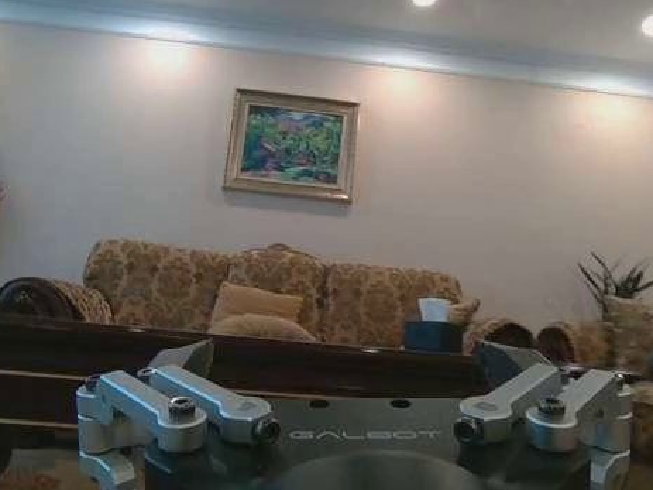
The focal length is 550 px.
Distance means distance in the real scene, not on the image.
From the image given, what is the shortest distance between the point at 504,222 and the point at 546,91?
3.226 ft

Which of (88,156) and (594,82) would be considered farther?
(594,82)

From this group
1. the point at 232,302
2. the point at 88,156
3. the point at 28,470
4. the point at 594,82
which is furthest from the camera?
the point at 594,82

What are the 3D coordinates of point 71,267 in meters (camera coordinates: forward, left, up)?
(3.168, 1.476, -0.130)

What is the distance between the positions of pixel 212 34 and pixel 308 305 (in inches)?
73.67

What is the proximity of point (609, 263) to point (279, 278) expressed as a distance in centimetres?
211.0

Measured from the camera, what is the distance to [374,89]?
11.665 feet

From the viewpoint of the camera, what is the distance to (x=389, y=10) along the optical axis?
3379 mm

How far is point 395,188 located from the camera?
3.456 meters

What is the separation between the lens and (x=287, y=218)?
3.361 metres

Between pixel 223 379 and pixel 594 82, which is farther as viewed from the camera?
pixel 594 82

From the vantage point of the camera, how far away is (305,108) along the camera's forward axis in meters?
3.471

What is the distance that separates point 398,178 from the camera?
346.9cm

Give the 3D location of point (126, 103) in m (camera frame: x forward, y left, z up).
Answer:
(3.376, 1.245, 0.878)

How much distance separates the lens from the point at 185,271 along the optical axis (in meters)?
2.954

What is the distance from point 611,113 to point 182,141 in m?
2.845

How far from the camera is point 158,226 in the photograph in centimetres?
327.0
